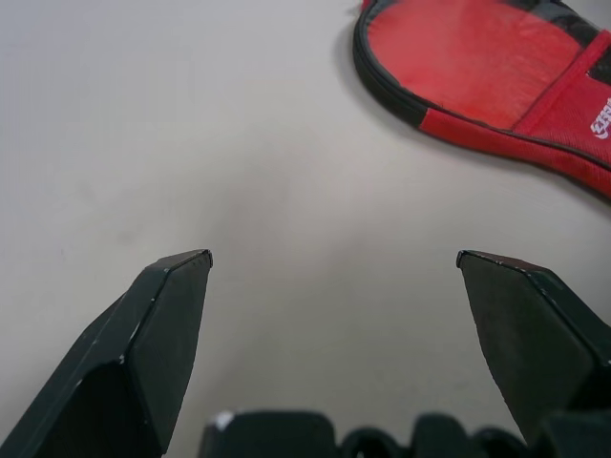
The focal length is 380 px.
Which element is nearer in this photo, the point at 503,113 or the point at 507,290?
the point at 507,290

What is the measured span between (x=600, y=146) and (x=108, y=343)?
0.269 meters

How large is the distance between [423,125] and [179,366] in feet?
0.710

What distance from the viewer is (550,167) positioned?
23.1 centimetres

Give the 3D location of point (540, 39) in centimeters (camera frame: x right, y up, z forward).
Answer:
(18.1, 14.8, 28.4)

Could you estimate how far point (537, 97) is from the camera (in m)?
0.249

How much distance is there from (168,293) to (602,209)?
24.7cm

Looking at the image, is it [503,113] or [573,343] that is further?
[503,113]

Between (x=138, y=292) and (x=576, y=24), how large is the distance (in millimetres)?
372

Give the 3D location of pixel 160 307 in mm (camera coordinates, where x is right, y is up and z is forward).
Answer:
(-26, -14, 67)

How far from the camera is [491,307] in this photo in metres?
0.087

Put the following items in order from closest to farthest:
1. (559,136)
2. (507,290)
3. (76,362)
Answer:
(76,362) → (507,290) → (559,136)

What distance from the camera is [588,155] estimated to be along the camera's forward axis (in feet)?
0.705

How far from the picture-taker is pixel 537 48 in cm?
27.9

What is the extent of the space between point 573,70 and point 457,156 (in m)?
0.122

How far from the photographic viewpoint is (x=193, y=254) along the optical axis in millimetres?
94

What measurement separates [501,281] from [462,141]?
0.179m

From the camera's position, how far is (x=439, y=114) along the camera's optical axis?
237 mm

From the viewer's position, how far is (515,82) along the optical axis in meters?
0.258

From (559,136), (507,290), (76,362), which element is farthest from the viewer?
(559,136)

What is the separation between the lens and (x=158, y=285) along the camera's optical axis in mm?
70

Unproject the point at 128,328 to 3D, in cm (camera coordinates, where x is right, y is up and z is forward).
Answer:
(-2.9, -1.6, 6.2)

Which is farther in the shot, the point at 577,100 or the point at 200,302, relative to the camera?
the point at 577,100
